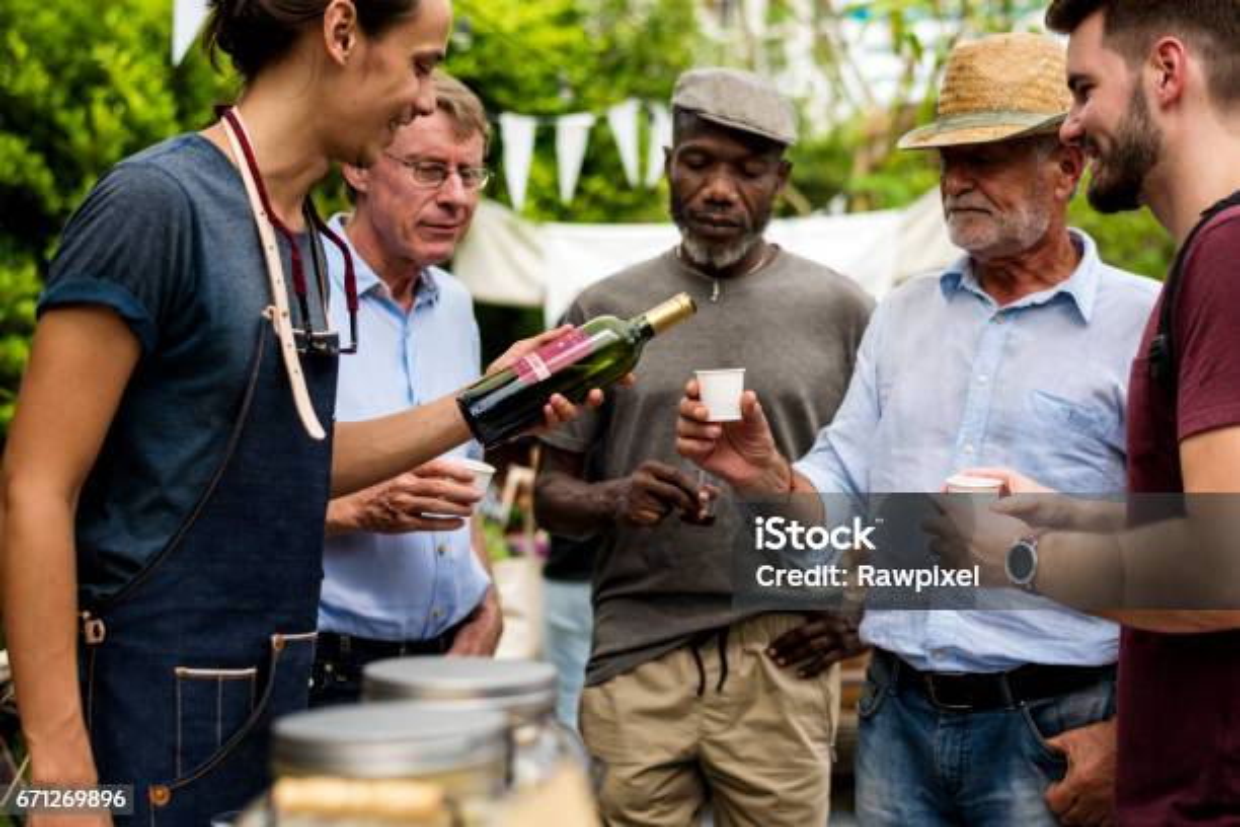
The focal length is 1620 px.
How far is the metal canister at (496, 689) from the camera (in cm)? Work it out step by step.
Edges: (361, 696), (557, 703)
Actual size ≈ 18.5 cm
Size in the image = √((557 - 361)² + (703 - 696)²) = 196 px
Depth = focal length × actual size / size in the image = 1620 × 18.5 / 196 = 152.9 cm
